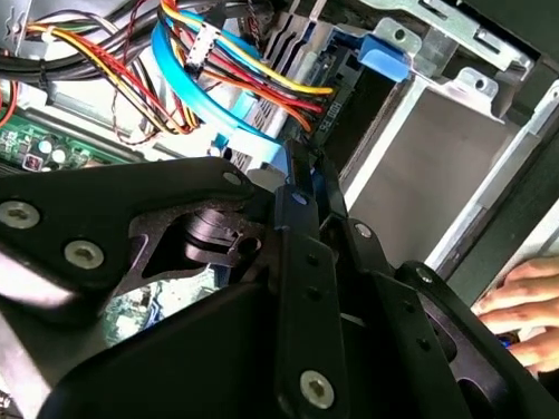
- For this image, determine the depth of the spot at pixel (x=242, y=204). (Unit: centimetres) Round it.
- ~11 centimetres.
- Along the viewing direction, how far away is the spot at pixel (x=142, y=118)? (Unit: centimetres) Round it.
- ~28 centimetres.
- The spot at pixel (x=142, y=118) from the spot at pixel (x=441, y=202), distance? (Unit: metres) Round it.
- ~0.19 metres.
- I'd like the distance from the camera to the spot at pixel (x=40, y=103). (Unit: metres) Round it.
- ~0.28 metres.
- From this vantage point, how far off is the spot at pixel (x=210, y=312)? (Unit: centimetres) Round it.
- ~8 centimetres.
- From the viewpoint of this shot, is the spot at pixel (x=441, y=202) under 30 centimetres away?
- Yep.
